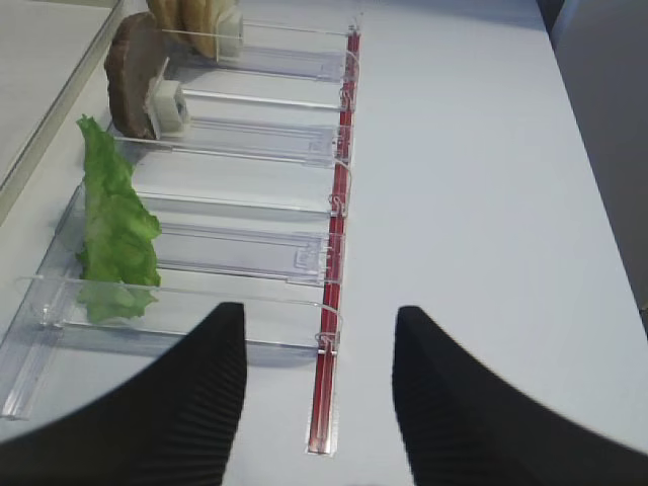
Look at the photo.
From the viewpoint of this photo, the point at 601,250 is 32.9 cm away.
The picture puts the point at 153,120 at a depth of 34.6 cm.
Between the point at 45,375 and the point at 536,137, the one more in the foreground is the point at 45,375.
In terms of distance to the camera, between the point at 353,233 and the point at 344,116 the larger belongs to the point at 344,116.
